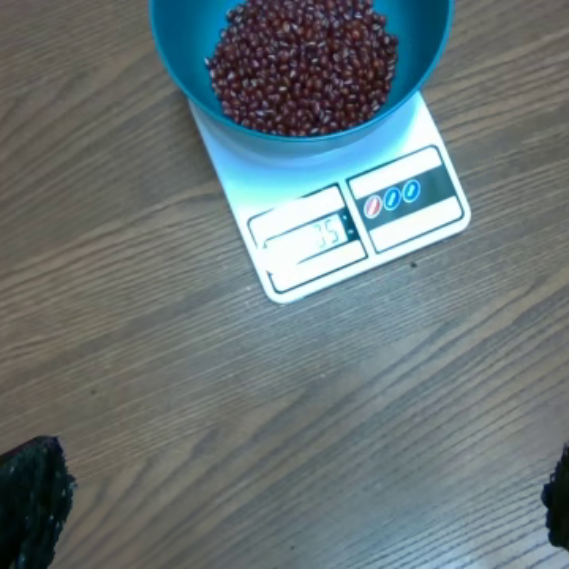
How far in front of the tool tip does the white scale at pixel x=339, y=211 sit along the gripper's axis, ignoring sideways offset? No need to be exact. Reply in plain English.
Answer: Measured along the approach axis, the fingertips are short of the white scale at pixel x=339, y=211 by 0.27 m.
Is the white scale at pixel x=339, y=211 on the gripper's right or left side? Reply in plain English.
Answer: Compared with the jaws, the white scale at pixel x=339, y=211 is off to the right.
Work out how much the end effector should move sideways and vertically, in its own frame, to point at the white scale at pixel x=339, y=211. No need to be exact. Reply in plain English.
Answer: To center the white scale at pixel x=339, y=211 on the tool axis, the gripper moves 0.01 m to the right and 0.04 m down.
